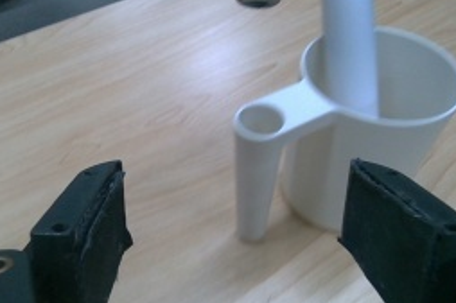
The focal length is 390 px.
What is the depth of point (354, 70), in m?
0.18
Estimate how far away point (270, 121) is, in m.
0.18
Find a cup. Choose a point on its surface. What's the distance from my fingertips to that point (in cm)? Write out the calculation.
Where the fingertips would meet: at (229, 189), depth ~ 11.2 cm
Cup: at (295, 119), depth ~ 16.9 cm
Forward = object depth - fingertip depth = 16.9 - 11.2 = 5.7 cm
Right of the fingertips ~ 3.4 cm
Down from the fingertips ~ -2.7 cm
Straight-line distance = sqrt(forward**2 + right**2 + down**2) = sqrt(5.7**2 + 3.4**2 + (-2.7)**2) = 7.2 cm
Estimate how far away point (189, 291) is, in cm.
21.7
